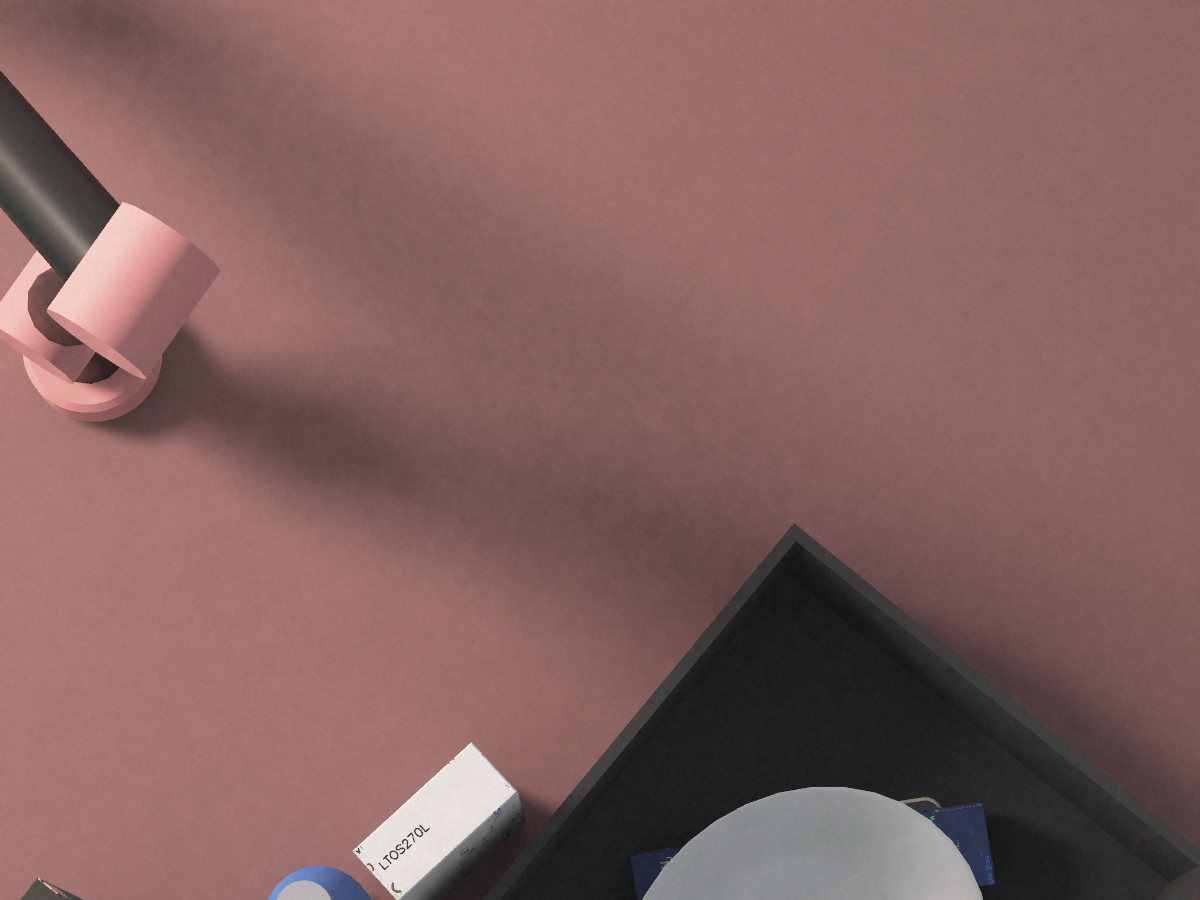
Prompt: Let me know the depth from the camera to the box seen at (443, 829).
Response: 2.00 m

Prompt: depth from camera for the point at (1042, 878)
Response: 2.16 m

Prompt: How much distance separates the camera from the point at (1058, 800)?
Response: 2.17 m

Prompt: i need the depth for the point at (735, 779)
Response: 2.17 m

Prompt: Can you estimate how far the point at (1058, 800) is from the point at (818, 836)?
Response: 0.19 m

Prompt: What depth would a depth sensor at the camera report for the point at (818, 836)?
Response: 2.04 m

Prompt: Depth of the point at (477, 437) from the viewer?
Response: 2.22 m

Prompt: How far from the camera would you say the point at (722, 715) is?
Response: 2.18 m

